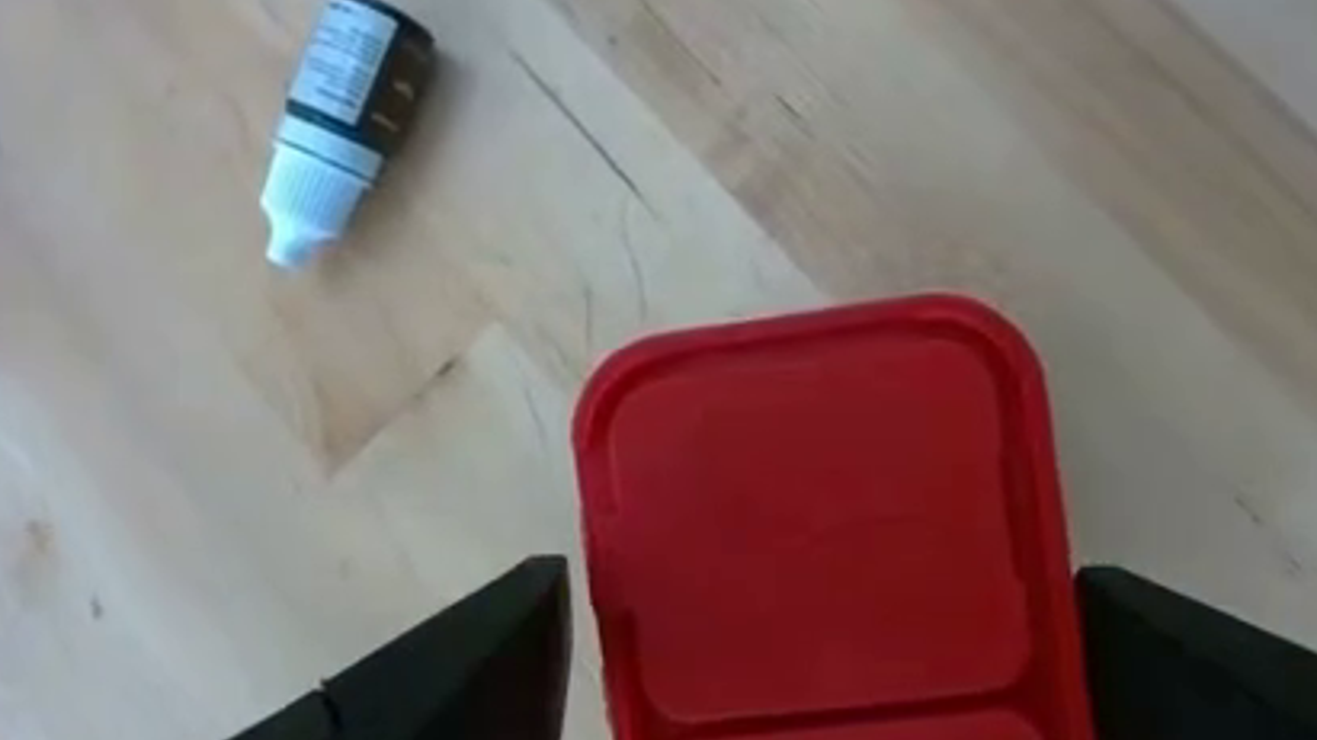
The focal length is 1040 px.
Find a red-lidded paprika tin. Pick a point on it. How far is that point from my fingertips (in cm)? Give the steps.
Where the fingertips would meet: at (827, 605), depth ≈ 11.0 cm
Red-lidded paprika tin: at (837, 635), depth ≈ 10.1 cm
Ahead = object depth - fingertip depth = 10.1 - 11.0 = -0.9 cm
Right of the fingertips ≈ 0.0 cm
Down from the fingertips ≈ 0.2 cm
Straight-line distance = √(ahead² + right² + down²) = √((-0.9)² + 0.0² + 0.2²) = 0.9 cm
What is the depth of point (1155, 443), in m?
0.173
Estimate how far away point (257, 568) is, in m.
0.195
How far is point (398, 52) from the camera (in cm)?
17.9
